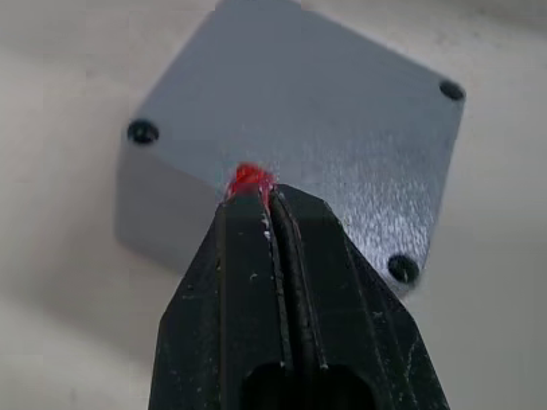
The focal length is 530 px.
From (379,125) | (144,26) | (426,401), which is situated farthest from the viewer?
(144,26)

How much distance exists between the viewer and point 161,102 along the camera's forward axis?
12.2 cm

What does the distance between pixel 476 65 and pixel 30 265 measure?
0.21 meters

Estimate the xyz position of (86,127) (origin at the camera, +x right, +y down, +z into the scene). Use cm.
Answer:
(-6.2, -2.6, 17.0)

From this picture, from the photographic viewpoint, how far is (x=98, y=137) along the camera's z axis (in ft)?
0.56

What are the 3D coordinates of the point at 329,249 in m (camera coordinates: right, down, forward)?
(0.007, 0.006, 0.073)

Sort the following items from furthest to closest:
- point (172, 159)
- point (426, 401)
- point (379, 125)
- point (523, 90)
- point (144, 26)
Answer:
1. point (523, 90)
2. point (144, 26)
3. point (379, 125)
4. point (172, 159)
5. point (426, 401)

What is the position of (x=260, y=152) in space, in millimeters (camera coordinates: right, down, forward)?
(-3, -12, 124)

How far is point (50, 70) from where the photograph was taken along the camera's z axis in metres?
0.17

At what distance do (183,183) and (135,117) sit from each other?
0.74 inches

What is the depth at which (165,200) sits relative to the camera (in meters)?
0.13

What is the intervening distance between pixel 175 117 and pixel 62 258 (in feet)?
0.19

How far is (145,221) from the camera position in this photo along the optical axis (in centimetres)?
14.1

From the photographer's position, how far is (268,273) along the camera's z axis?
6.9 centimetres

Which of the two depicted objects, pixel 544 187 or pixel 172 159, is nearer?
pixel 172 159

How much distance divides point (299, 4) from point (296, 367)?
0.12m

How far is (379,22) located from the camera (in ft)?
0.80

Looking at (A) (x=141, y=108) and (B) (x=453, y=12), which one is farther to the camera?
(B) (x=453, y=12)

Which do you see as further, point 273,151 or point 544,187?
point 544,187

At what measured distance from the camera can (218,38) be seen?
0.448ft

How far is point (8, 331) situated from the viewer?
136mm

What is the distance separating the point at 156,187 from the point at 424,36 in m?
0.17

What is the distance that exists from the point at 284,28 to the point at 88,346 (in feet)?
0.34
